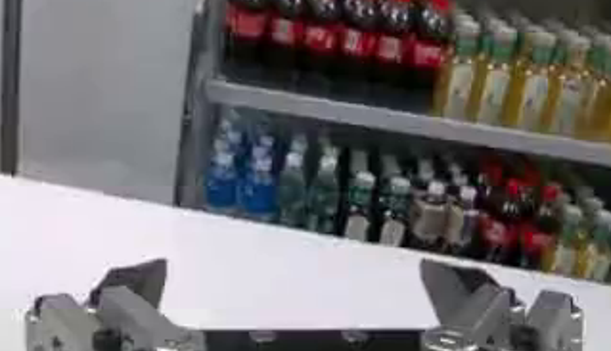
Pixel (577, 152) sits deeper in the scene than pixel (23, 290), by 0.84 m.
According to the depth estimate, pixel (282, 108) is 1.23 m from the camera.
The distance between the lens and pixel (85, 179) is 1.97 m.
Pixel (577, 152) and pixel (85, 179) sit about 1.41 m from each other.
